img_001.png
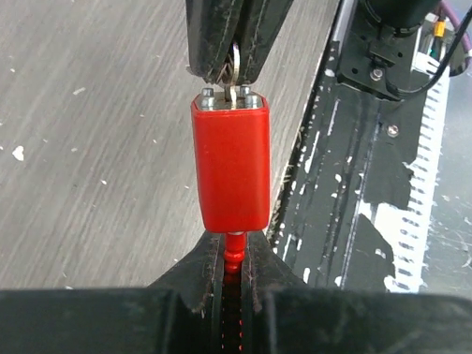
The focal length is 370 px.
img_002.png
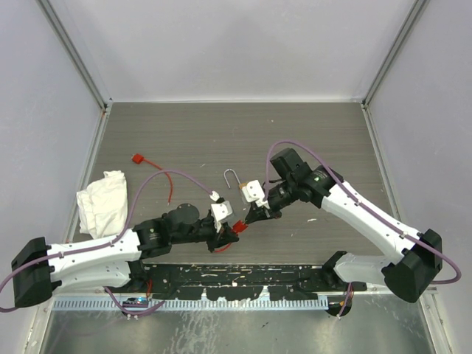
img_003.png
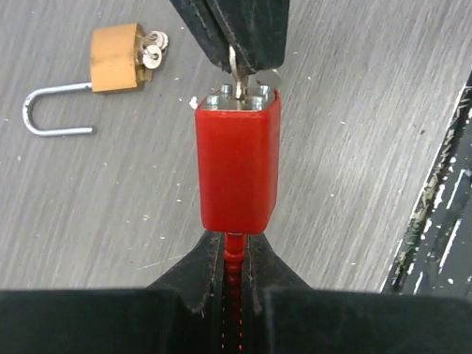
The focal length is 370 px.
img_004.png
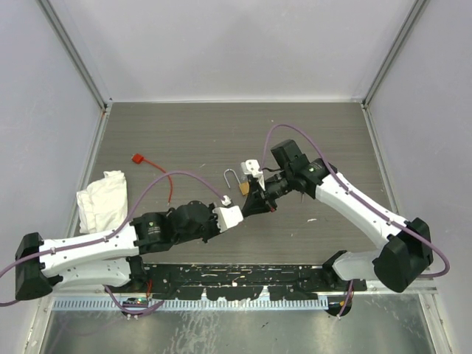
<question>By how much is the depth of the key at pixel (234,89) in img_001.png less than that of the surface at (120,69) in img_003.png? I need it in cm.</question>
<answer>22.6cm</answer>
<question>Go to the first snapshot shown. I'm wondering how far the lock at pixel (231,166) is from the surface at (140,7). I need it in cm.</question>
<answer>28.8cm</answer>
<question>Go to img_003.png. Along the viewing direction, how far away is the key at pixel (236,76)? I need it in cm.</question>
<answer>9.0cm</answer>
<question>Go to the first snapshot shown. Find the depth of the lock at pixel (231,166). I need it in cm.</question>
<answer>8.4cm</answer>
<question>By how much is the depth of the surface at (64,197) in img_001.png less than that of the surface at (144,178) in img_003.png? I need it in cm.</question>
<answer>5.7cm</answer>
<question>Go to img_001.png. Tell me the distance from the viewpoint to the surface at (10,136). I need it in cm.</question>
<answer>26.5cm</answer>
